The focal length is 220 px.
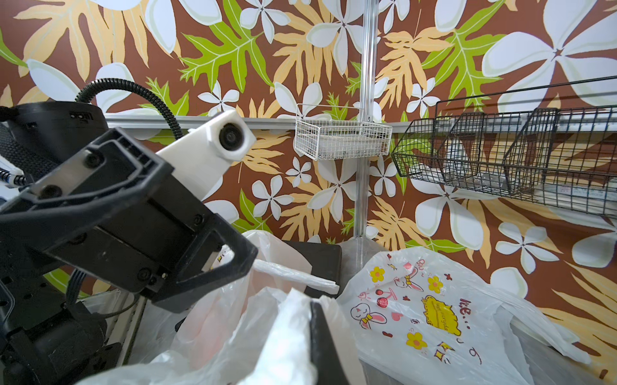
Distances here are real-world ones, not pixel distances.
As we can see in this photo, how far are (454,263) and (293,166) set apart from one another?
51.5 cm

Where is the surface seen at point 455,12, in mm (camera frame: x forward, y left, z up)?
(506, -346, 392)

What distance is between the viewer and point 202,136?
0.568 feet

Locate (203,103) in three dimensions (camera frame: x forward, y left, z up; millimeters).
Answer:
(569, 272, 219)

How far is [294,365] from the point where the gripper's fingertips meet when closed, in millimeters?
34

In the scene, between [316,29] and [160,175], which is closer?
[160,175]

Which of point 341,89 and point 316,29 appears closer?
point 316,29

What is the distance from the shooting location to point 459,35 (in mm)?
503

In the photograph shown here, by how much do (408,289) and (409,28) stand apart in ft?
2.180

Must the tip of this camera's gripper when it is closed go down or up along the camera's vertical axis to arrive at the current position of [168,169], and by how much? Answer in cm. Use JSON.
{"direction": "up", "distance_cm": 5.9}

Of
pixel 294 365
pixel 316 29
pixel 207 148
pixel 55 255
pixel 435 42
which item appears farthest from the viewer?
pixel 316 29

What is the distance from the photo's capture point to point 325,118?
0.739 metres

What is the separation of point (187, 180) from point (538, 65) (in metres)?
0.597

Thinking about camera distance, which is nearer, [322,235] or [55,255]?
[55,255]

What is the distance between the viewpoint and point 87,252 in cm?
11.5

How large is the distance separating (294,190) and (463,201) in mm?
484

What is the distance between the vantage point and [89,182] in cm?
10.7

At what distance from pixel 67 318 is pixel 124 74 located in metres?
0.462

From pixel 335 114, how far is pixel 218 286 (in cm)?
71.8

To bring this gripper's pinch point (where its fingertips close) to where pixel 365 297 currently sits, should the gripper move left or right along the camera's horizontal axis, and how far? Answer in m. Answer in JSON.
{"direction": "right", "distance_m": 0.140}

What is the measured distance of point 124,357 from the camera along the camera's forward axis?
39.9 cm

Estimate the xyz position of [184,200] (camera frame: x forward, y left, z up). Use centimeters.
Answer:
(15.6, 8.9, -0.6)

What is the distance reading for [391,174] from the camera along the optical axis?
2.434 ft

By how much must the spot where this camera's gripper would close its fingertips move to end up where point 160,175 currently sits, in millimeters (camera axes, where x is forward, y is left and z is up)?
(-11, 57, 57)

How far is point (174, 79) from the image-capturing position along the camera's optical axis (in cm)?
53.1

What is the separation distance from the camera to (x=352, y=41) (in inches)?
28.56

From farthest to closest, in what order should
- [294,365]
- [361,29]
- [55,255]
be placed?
[361,29] → [55,255] → [294,365]
